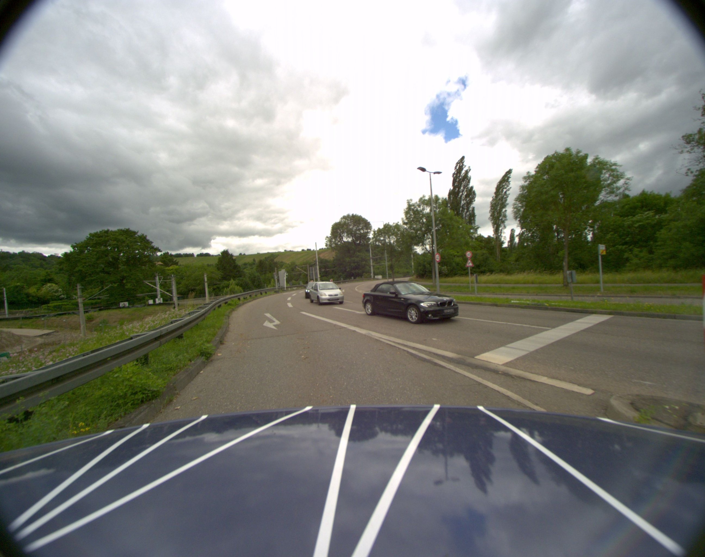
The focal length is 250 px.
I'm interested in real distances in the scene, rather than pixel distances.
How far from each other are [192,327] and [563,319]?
11.8 meters

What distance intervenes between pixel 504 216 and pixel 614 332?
3941 centimetres

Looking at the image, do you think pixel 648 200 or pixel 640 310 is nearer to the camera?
pixel 640 310

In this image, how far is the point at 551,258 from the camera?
38847 millimetres

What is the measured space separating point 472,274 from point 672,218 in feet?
69.7

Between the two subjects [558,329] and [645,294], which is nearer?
[558,329]

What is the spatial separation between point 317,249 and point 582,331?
6084 centimetres

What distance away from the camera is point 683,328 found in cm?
667

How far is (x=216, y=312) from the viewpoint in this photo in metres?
13.1

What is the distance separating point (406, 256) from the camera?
1577 inches

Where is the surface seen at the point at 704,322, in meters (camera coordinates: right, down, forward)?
(9.43, 1.12, 6.66)

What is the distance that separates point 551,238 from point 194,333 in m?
46.6

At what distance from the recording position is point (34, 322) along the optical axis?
4428cm

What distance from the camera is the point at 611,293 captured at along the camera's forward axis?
14.3 m

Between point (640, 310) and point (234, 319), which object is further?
point (234, 319)

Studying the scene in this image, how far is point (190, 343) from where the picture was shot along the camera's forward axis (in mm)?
6573

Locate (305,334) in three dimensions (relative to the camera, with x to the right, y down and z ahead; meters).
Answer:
(-1.52, 1.67, 7.71)

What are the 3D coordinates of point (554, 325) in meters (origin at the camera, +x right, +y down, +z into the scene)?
(6.21, 1.36, 7.68)

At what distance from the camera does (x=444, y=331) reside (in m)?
7.35

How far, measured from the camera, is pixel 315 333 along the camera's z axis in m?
7.83

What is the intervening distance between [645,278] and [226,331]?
2846 cm

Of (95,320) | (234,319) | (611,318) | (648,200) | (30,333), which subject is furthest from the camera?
(95,320)

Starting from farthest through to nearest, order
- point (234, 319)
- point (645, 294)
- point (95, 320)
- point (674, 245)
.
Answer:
point (95, 320) > point (674, 245) > point (645, 294) > point (234, 319)
